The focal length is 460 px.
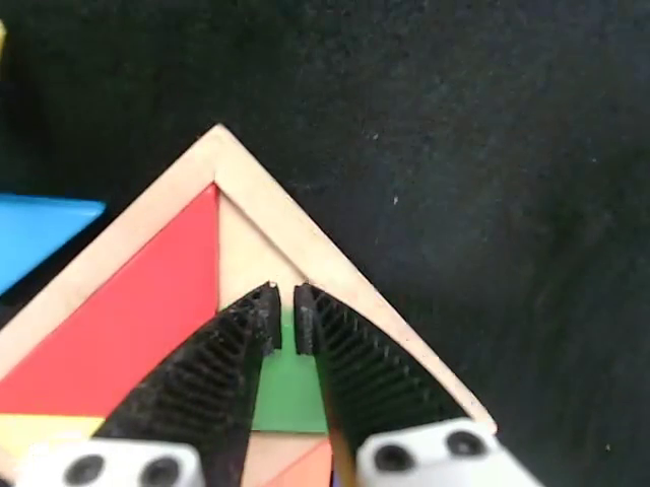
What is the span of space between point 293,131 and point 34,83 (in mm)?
67

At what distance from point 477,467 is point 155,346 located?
0.093m

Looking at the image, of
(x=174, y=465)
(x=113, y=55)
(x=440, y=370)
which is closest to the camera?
(x=174, y=465)

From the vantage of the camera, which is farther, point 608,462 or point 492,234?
point 608,462

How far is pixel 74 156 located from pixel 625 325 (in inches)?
6.58

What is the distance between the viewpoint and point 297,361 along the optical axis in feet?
0.440

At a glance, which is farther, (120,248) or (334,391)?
(120,248)

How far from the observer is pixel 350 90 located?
4.83 inches

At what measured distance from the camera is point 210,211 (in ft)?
0.407

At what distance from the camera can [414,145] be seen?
4.99 inches

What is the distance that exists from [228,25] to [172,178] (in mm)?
42

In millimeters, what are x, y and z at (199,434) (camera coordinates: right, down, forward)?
(-21, 35, 81)

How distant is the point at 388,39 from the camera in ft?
0.393

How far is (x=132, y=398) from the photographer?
8.9 cm

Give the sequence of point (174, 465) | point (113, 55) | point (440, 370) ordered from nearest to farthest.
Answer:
point (174, 465) → point (113, 55) → point (440, 370)

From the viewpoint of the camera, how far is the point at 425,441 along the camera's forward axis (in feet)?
0.254

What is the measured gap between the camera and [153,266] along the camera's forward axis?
12.7cm

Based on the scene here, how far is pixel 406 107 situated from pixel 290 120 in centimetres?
3.1

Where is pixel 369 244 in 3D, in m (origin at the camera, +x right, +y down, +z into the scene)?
(0.014, 0.002, 0.133)

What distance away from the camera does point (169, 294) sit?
12.9 centimetres

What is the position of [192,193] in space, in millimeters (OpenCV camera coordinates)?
(-34, -12, 124)

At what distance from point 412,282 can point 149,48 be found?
96mm

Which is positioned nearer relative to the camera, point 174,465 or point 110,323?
point 174,465
